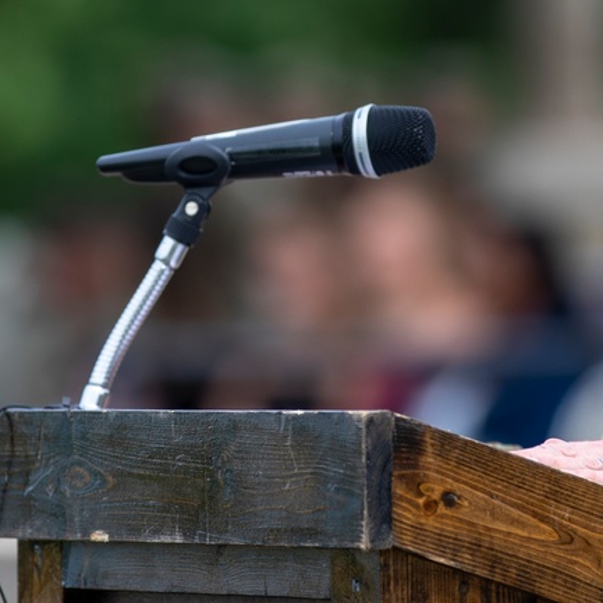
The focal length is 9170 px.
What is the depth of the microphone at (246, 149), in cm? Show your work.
Edges: (99, 158), (436, 138)
True size across the view ≈ 22.1 cm
Size in pixels = √((436 - 99)² + (158 - 138)²) = 338 px
Distance from the camera = focal length × true size / size in pixels = 9170 × 22.1 / 338 = 599.6 cm
